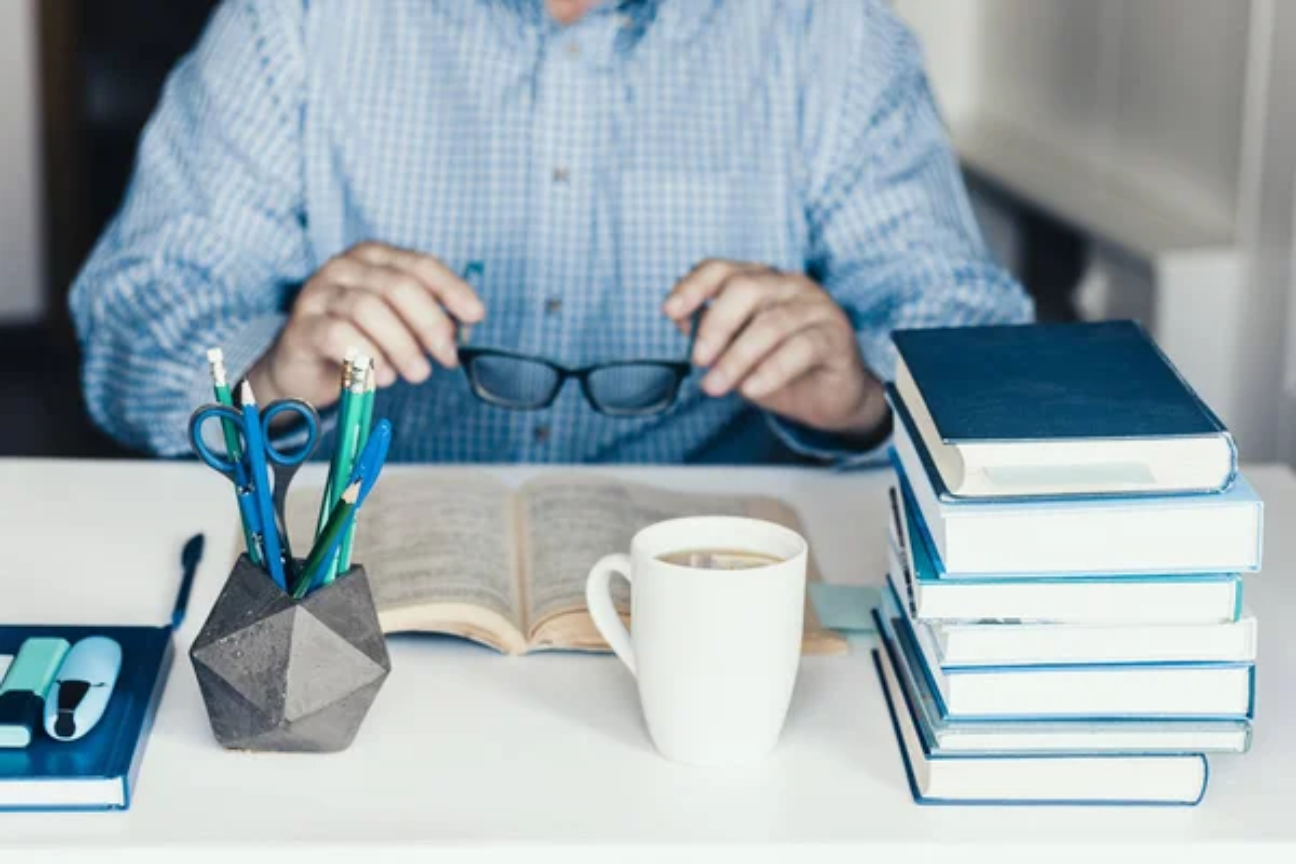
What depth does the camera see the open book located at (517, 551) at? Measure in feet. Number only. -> 4.6
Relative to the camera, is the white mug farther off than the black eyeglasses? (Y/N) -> N
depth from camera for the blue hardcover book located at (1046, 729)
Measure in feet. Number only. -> 3.9
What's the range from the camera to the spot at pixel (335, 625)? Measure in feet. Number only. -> 3.9
